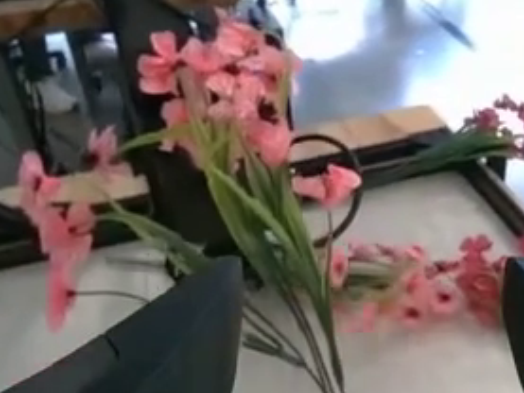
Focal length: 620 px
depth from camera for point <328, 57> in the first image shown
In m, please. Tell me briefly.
Maybe 3.278 m.
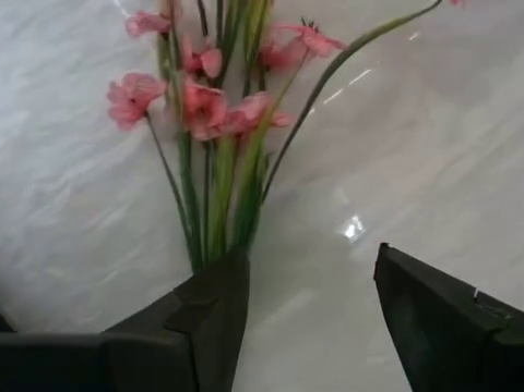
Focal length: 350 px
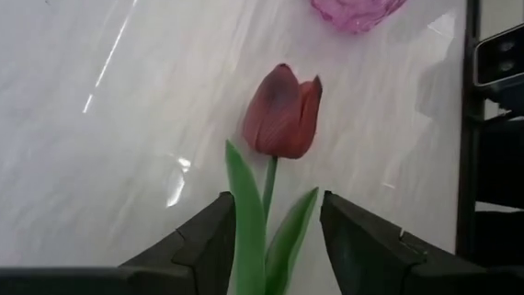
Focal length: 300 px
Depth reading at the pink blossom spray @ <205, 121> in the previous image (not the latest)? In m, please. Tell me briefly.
The pink blossom spray @ <205, 121> in the previous image (not the latest) sits about 0.196 m away.
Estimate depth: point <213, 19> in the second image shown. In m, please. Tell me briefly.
Close to 0.212 m.
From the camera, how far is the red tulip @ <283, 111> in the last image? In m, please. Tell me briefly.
Its depth is about 0.141 m.
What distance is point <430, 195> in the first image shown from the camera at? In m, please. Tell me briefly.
About 0.775 m.
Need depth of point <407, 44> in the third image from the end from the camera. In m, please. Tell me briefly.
Its depth is about 3.312 m.
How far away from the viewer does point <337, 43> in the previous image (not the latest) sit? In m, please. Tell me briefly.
Its depth is about 0.212 m.
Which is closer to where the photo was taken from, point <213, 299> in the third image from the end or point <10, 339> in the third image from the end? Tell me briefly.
Point <213, 299> in the third image from the end.
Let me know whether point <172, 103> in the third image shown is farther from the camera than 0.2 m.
No.
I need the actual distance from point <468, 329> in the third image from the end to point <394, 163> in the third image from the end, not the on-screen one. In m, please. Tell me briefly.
It's about 0.298 m.
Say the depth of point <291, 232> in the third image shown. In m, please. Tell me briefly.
Roughly 0.167 m from the viewpoint.
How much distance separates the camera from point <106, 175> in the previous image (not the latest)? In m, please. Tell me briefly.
It's roughly 0.208 m from the lens.
